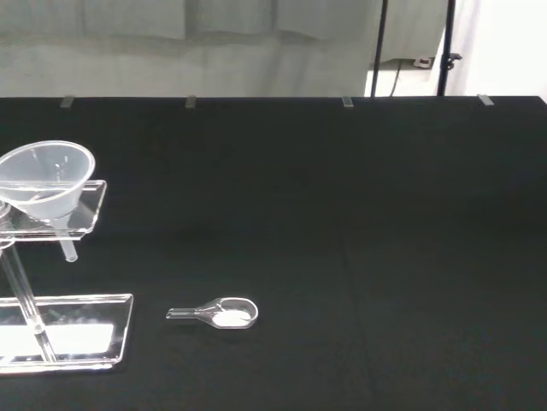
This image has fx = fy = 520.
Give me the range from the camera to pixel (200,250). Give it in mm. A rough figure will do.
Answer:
705 mm
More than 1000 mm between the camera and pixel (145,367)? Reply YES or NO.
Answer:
NO
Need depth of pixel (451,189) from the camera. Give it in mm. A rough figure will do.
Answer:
830 mm
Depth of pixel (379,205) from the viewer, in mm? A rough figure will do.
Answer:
792 mm
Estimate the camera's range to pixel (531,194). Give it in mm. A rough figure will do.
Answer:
825 mm
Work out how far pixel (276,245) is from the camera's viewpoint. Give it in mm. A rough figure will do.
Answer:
717 mm
